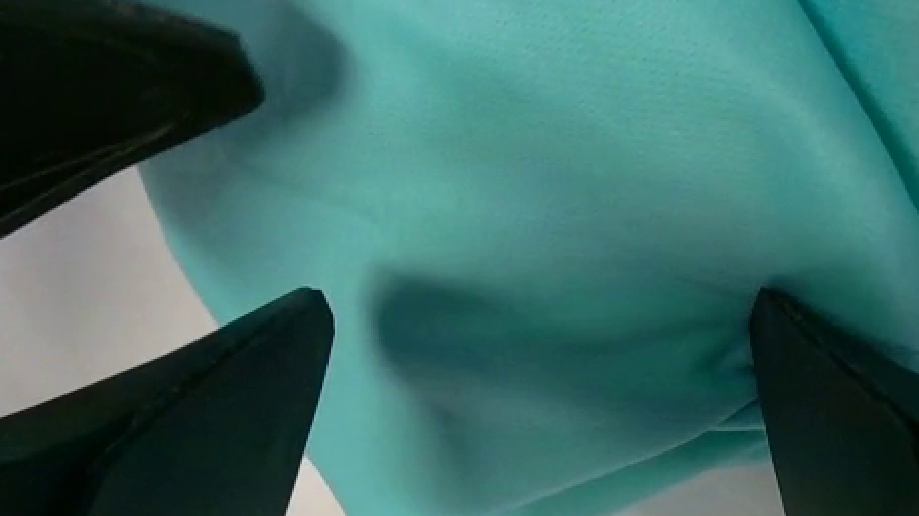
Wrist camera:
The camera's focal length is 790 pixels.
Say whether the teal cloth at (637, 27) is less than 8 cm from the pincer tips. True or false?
True.
